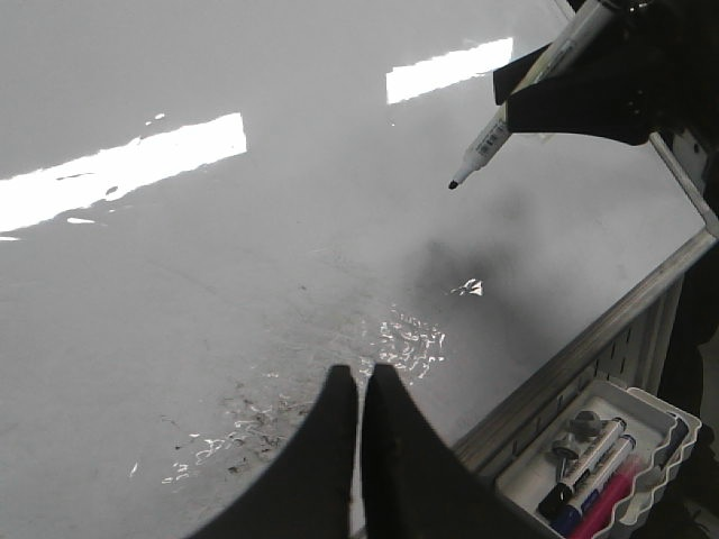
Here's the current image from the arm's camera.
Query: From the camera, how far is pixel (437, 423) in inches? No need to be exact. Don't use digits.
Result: thirteen inches
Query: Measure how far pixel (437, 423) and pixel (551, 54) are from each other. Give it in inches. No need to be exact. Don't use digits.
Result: eight inches
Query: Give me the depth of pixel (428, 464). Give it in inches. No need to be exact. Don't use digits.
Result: three inches
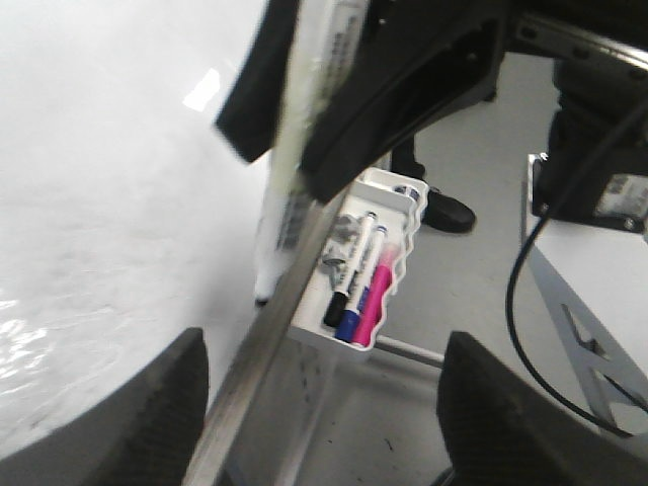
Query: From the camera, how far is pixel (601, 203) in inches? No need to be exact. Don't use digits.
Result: seventeen inches
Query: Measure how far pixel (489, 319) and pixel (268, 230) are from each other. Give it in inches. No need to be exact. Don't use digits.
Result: forty-eight inches
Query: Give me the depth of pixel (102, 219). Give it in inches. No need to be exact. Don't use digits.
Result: nine inches
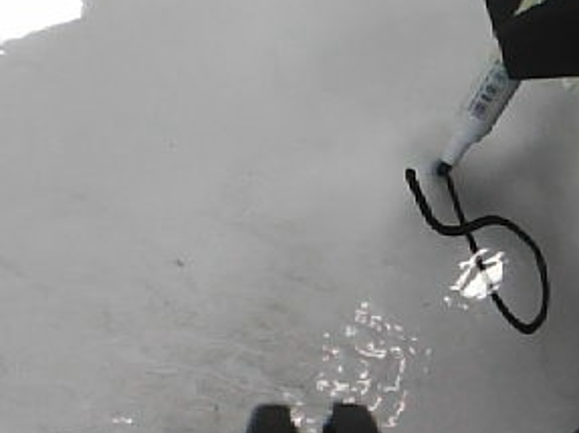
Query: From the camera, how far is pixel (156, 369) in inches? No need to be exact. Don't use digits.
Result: twelve inches
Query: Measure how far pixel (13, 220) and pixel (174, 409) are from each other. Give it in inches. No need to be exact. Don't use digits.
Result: three inches
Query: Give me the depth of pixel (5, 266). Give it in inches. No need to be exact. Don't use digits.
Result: eleven inches
